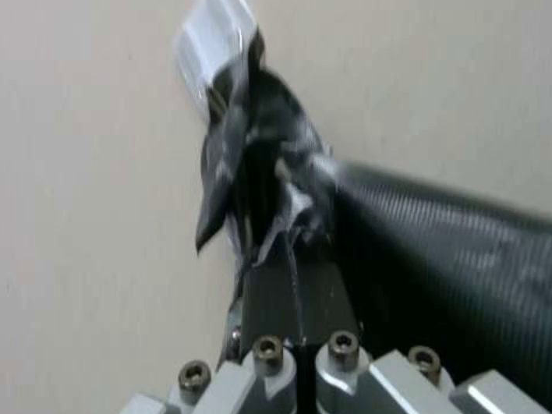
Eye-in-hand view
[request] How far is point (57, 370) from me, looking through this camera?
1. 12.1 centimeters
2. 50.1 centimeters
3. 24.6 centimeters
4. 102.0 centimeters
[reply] 3. 24.6 centimeters
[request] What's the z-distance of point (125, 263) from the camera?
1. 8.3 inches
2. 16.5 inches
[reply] 1. 8.3 inches
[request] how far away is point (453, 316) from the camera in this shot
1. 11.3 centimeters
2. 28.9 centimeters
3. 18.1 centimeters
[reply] 1. 11.3 centimeters
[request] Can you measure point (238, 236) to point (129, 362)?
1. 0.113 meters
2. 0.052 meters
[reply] 1. 0.113 meters
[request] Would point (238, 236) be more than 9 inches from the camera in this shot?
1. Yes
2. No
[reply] 2. No
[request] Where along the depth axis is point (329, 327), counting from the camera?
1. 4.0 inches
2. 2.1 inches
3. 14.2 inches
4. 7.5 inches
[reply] 1. 4.0 inches
